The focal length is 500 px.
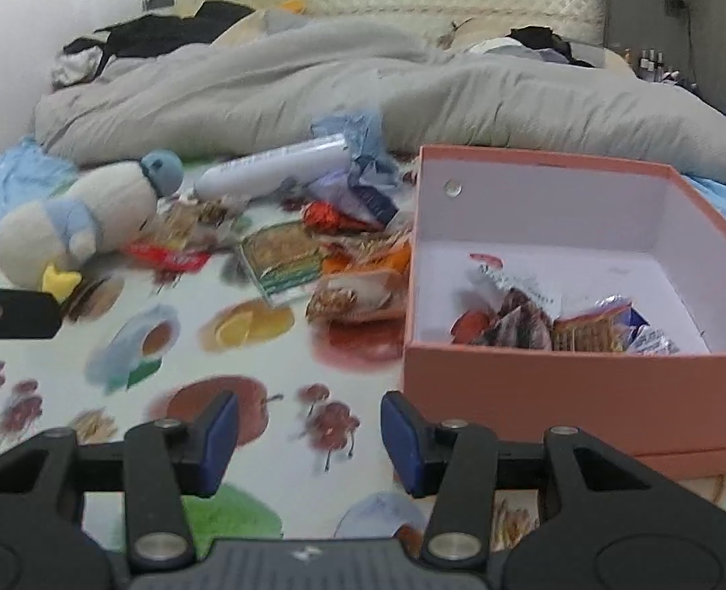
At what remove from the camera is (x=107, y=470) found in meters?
0.079

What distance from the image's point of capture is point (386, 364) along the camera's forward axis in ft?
1.378

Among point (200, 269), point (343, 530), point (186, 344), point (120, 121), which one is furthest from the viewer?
point (120, 121)

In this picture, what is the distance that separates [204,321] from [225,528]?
0.233 metres

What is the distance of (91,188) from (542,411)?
0.518 meters

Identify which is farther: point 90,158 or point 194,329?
point 90,158

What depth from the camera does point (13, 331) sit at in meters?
0.147

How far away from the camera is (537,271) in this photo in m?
0.526

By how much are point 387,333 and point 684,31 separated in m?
2.109

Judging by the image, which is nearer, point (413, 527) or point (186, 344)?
point (413, 527)

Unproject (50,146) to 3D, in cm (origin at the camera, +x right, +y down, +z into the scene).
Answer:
(-67.5, -32.6, 90.3)

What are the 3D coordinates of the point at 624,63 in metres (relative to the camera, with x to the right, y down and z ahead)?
(0.934, -0.787, 1.442)

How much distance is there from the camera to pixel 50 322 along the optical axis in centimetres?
16.7

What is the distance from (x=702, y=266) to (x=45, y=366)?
0.651 metres

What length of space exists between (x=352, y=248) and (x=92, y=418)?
30.4 centimetres

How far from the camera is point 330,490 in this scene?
0.311 metres

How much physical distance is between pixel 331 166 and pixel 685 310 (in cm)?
47.2

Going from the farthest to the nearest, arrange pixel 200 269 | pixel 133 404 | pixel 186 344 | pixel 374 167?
pixel 374 167
pixel 200 269
pixel 186 344
pixel 133 404

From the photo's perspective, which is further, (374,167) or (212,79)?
(212,79)

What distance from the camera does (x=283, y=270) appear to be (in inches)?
20.88

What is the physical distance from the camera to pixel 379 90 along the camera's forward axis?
76.8 cm

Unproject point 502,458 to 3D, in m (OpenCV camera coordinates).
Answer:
(0.027, 0.030, 0.088)

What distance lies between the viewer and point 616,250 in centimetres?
55.5
